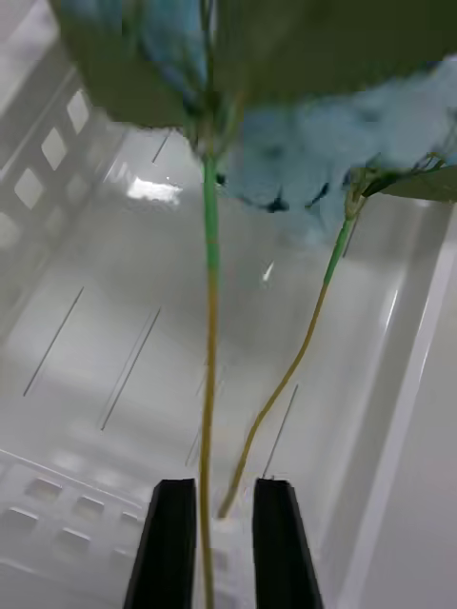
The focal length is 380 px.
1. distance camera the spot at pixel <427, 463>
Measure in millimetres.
278mm
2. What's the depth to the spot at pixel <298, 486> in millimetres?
244mm
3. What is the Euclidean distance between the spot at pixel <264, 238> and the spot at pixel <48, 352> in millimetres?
165mm
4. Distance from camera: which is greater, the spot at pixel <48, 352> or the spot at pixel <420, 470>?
The spot at pixel <420, 470>
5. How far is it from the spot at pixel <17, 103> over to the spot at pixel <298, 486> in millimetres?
265mm
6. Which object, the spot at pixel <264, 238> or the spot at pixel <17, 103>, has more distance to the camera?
The spot at pixel <264, 238>
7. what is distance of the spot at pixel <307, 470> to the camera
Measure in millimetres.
247mm
